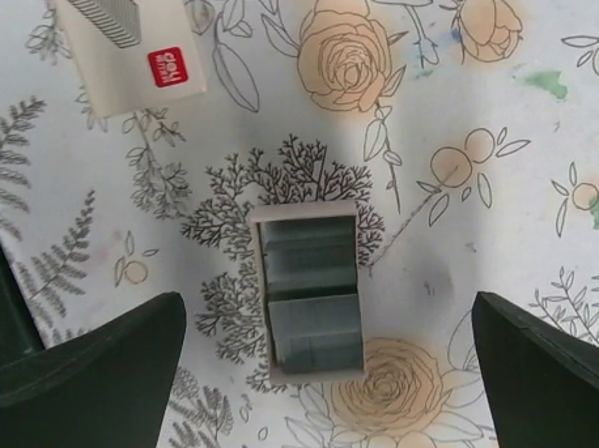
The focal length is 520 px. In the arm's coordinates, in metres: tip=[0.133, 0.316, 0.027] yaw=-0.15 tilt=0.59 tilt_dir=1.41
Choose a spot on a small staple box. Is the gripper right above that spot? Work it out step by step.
Small staple box: at (308, 239)
Spot straight below the gripper: (327, 302)
Gap right in the image ≈ -0.005 m
Gap up in the image ≈ 0.019 m
Image right, in the arm's axes = (cos(yaw), sin(yaw)) = (cos(-0.15), sin(-0.15)) = (0.989, -0.149)
Image up, in the arm's axes = (-sin(yaw), cos(yaw)) = (0.149, 0.989)
Move = gap right · image right + gap up · image up = -0.005 · (0.989, -0.149) + 0.019 · (0.149, 0.989) = (-0.002, 0.020) m
New position = tip + move = (0.133, 0.316) + (-0.002, 0.020) = (0.131, 0.336) m
Length of the move = √((-0.002)² + 0.020²) = 0.02010 m
Lined up (within 0.02 m)? 0.02010 ≥ 0.02, so no
